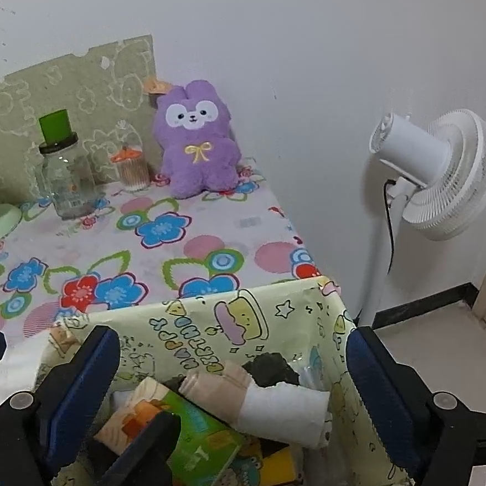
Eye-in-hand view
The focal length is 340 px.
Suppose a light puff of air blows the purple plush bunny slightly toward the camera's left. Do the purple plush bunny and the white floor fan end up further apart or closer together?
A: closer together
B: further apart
B
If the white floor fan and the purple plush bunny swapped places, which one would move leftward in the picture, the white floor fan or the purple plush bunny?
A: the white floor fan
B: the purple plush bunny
A
